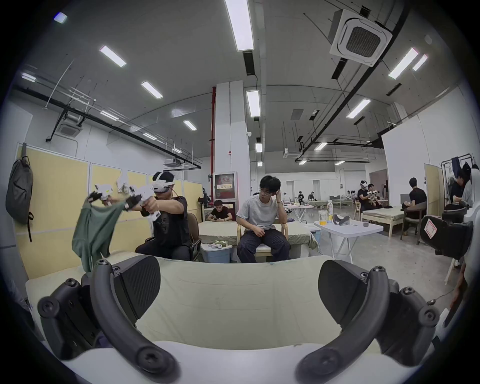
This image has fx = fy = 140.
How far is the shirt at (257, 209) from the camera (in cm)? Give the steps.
Physical size ≈ 40.0 cm
Edges: (243, 203), (275, 217)
Size in pixels = √((275 - 243)² + (217 - 203)²) = 35 px
Distance = focal length × physical size / size in pixels = 140 × 40.0 / 35 = 160.0 cm
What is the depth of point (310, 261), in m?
0.888
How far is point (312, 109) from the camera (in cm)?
589.6
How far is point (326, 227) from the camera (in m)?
1.025
